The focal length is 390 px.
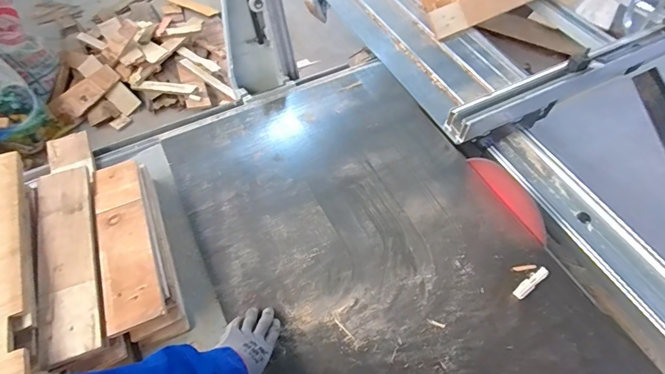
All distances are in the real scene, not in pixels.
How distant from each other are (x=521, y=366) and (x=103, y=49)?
7.652ft

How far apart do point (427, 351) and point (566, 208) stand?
0.56 metres

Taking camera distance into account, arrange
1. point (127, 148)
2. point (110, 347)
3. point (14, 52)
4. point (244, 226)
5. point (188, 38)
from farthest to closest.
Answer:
point (188, 38), point (14, 52), point (127, 148), point (244, 226), point (110, 347)

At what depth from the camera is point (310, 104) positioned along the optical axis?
1062 millimetres

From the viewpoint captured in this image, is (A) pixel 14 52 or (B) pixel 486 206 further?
(A) pixel 14 52

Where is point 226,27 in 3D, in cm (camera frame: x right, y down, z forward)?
(-29.9, -44.8, 108.5)

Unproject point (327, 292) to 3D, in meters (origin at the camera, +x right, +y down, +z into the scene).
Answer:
(-0.010, 0.208, 0.761)

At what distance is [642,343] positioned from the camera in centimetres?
86.1

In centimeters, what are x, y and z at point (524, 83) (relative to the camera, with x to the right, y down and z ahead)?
(49.9, -26.7, 99.9)

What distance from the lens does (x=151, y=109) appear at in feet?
6.56

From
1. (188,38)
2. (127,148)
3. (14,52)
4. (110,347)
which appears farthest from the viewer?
(188,38)

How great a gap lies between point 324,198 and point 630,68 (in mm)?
1026

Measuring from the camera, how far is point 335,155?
3.116 ft

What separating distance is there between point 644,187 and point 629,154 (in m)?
0.18

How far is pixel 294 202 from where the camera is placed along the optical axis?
0.87 metres

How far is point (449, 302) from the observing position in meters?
0.75

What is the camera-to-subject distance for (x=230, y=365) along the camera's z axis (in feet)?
1.82

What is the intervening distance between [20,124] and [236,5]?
1.31m

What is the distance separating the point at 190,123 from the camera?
1009 mm

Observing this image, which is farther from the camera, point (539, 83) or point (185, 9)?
point (185, 9)

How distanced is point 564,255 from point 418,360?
546 mm

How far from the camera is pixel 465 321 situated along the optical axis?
2.405ft

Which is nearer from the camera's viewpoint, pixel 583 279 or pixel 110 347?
pixel 110 347
